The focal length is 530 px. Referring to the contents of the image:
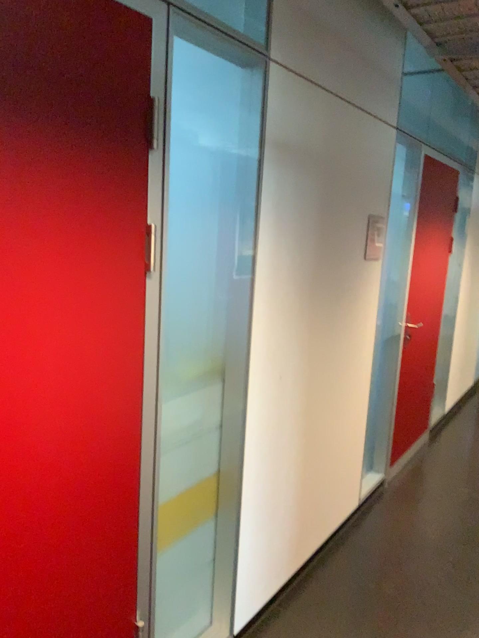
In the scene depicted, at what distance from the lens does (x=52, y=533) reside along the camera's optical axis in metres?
1.24

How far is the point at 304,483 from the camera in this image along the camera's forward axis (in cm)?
245

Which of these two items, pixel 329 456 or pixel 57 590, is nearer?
pixel 57 590

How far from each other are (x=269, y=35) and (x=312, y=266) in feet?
2.85

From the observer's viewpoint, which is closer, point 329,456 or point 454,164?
point 329,456

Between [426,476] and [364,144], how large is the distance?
2.31 meters

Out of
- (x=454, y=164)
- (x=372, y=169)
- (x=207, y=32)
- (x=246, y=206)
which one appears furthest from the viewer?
(x=454, y=164)

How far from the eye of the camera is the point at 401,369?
3.54 metres

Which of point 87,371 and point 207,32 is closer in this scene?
point 87,371

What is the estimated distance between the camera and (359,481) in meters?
3.20

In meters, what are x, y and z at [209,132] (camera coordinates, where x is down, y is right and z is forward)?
(-0.60, -0.10, 1.76)

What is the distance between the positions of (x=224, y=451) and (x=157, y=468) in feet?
1.32

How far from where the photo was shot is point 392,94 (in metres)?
2.68

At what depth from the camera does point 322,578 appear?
2498 millimetres

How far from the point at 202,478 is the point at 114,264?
3.24ft

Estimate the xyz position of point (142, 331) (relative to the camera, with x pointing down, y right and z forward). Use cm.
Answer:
(5, -25, 140)

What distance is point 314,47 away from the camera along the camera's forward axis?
6.40 ft

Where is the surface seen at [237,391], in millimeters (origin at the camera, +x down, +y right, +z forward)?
(283, -5, 1896)

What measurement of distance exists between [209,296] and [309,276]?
490 mm

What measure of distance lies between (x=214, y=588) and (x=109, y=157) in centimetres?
168

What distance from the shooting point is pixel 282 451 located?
221cm

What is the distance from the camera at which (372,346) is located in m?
2.94

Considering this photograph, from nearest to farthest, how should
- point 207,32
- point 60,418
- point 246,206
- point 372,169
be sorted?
point 60,418 < point 207,32 < point 246,206 < point 372,169
